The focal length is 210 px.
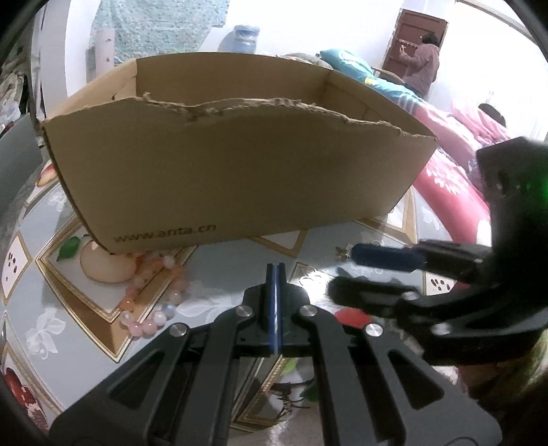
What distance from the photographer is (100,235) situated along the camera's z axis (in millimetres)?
107

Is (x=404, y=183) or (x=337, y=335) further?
(x=404, y=183)

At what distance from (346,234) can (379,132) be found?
10.5 cm

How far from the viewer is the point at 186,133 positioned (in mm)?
81

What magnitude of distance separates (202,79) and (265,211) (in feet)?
0.719

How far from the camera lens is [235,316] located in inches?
2.99

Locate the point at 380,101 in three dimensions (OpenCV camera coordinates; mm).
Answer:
(129, -143, 206)

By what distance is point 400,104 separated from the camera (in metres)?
0.566

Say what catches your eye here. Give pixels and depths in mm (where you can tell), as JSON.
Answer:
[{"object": "open cardboard box", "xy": [239, 185], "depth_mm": 118}, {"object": "red floral quilt", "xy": [451, 185], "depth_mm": 286}, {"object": "person", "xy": [423, 65]}, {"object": "table", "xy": [45, 329]}]

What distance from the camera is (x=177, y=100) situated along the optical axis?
0.768 ft

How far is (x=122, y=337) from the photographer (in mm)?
92

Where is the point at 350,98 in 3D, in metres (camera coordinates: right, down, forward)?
(0.106, -0.170, 0.249)

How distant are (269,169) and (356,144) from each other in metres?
0.058

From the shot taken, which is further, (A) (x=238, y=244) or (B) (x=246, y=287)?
(A) (x=238, y=244)

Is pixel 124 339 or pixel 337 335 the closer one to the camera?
pixel 337 335

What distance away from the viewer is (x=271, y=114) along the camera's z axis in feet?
0.288

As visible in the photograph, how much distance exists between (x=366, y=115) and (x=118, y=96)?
28.8cm

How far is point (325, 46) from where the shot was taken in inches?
68.62
